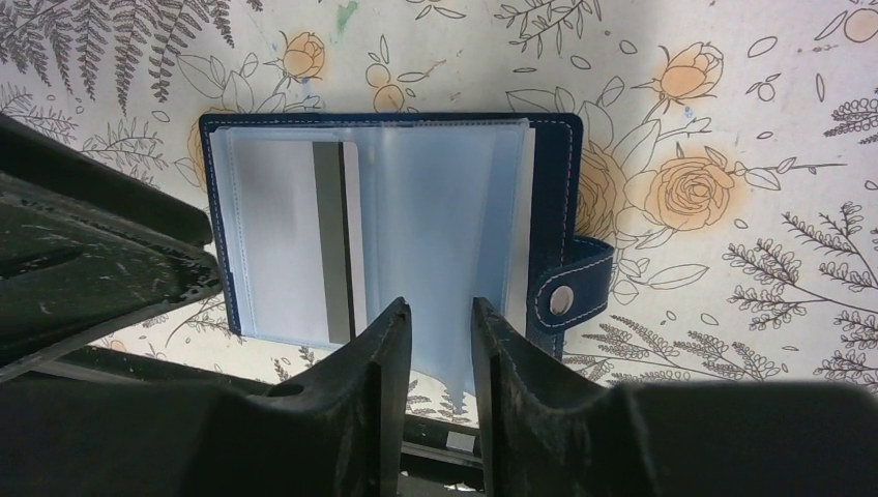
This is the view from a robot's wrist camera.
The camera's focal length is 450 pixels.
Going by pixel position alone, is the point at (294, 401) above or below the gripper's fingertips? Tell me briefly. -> The point at (294, 401) appears below the gripper's fingertips in the picture.
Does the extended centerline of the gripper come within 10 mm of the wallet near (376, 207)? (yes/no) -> No.
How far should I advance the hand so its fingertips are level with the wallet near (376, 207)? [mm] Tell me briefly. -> The gripper's remaining advance to be level with the wallet near (376, 207) is 41 mm.
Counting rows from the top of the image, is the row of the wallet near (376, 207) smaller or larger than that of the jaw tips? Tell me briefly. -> The row number is smaller for the wallet near (376, 207).
